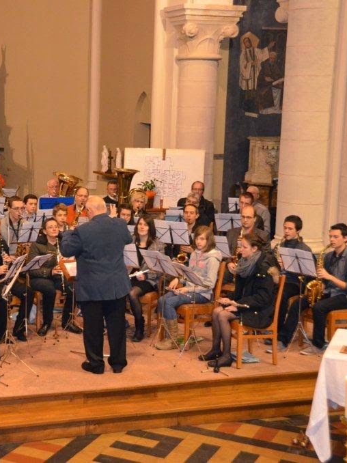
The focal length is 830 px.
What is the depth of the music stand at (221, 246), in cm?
907.8
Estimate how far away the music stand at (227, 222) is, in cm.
1070.3
